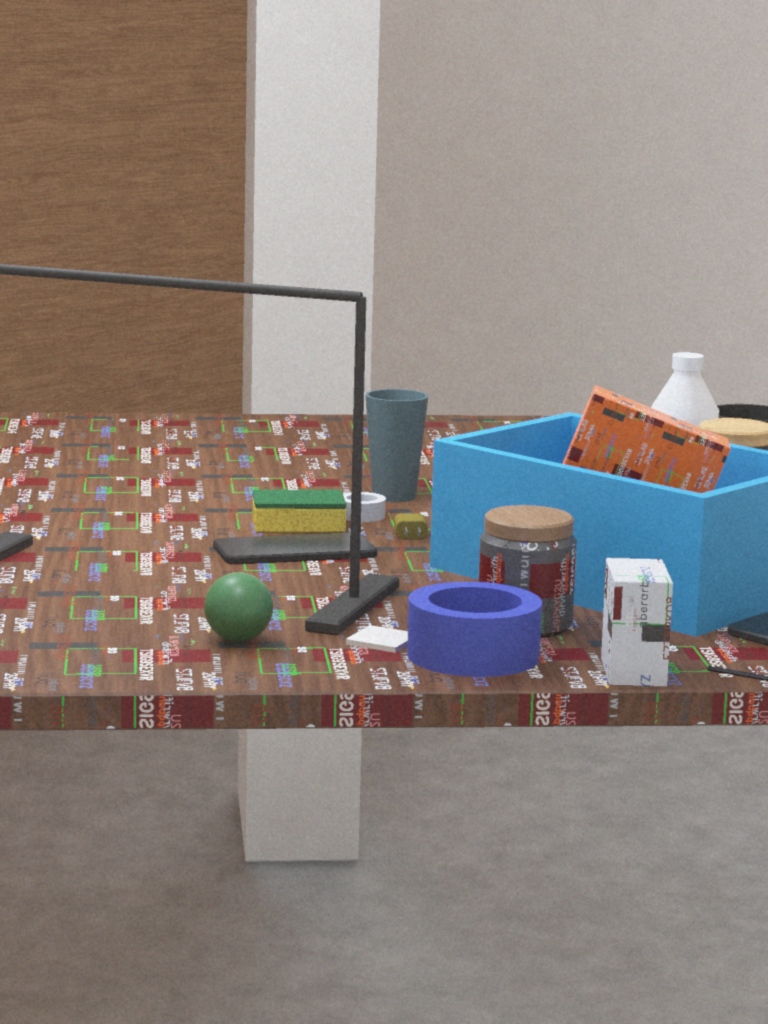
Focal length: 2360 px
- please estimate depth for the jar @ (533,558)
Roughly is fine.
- 1.9 m
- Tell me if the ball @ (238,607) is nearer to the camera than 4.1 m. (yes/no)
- yes
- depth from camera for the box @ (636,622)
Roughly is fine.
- 1.8 m
